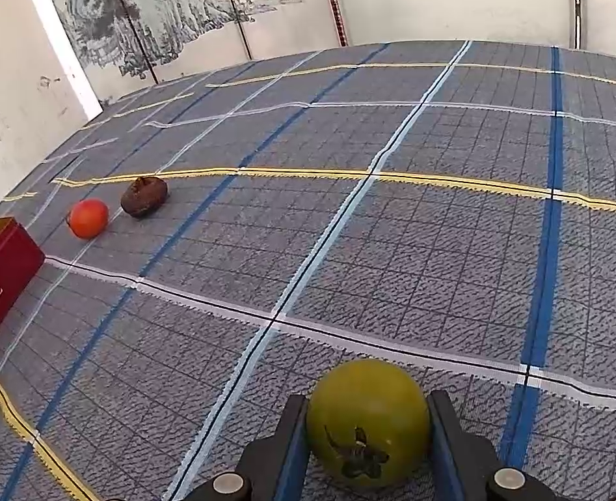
nearer to lens (pixel (261, 371) / pixel (353, 462)): Pixel (353, 462)
pixel (466, 23) z distance from camera: 66.4 cm
spatial distance pixel (346, 418) to pixel (353, 462): 1.2 cm
camera-to-pixel (307, 27) distance: 89.9 cm
